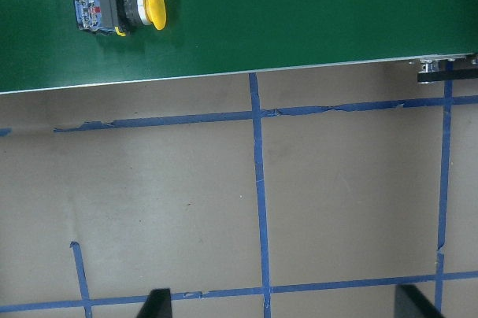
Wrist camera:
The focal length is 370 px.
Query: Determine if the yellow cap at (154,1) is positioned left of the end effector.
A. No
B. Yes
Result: B.
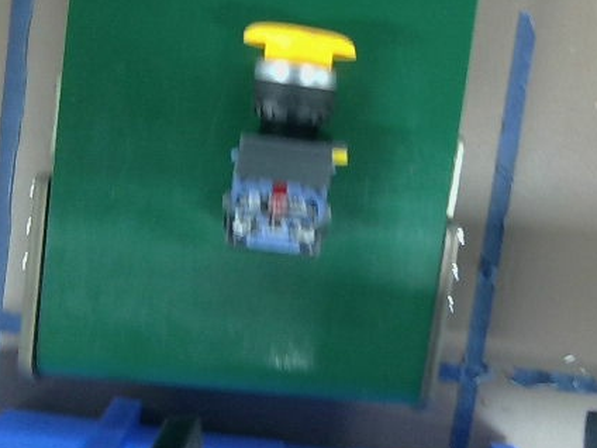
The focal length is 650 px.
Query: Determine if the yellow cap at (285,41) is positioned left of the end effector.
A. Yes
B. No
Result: A.
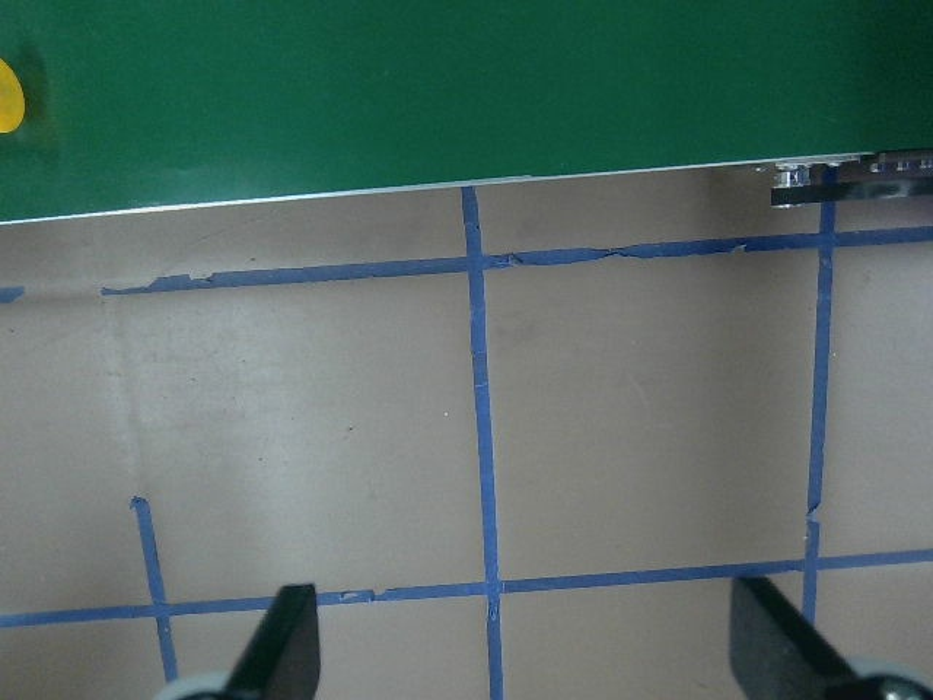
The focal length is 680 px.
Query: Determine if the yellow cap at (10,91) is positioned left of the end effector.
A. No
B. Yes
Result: B.
